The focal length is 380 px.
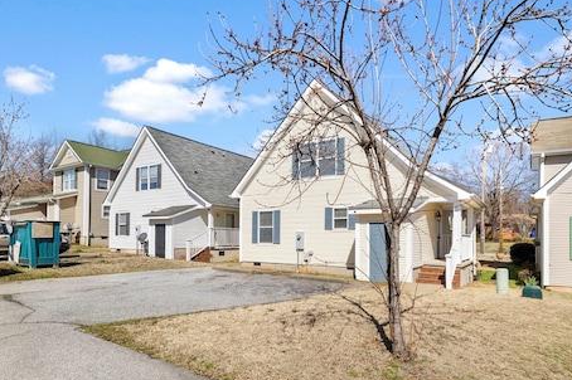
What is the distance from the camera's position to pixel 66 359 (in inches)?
209

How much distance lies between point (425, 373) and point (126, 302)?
24.1 ft

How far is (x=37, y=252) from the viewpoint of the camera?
1523cm

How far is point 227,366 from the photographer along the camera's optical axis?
502 centimetres

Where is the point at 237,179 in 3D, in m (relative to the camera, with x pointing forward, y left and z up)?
(27.76, 3.48, 0.72)

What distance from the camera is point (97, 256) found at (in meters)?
21.9

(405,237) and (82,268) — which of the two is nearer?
(405,237)

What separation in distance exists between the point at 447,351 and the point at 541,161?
1488 centimetres

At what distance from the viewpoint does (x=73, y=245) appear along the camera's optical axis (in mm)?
27955

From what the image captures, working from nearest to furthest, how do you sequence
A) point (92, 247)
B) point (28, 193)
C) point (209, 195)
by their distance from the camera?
point (209, 195) → point (92, 247) → point (28, 193)

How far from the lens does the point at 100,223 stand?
2877 cm

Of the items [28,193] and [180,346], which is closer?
[180,346]

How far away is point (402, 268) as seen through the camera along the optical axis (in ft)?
43.2

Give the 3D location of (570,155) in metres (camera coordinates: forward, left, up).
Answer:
(15.93, -11.91, 1.43)

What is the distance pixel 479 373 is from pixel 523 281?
10.8m

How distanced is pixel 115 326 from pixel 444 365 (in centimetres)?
565

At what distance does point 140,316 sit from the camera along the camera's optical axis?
7.90m

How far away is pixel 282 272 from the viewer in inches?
638

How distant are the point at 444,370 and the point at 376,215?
9.21 m

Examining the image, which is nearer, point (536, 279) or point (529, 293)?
point (529, 293)

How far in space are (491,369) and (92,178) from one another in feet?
97.5

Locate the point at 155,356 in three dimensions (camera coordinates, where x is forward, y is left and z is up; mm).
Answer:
(5443, 1874, -2408)

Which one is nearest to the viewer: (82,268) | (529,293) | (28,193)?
(529,293)
